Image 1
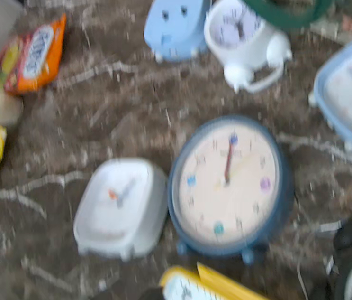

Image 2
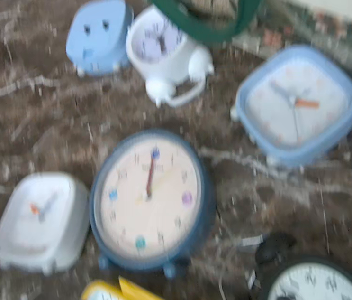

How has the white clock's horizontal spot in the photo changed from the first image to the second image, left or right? left
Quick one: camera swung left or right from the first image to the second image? right
